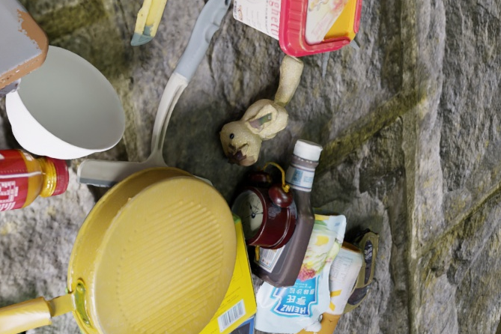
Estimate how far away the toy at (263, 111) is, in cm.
85.6
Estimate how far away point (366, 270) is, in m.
1.11
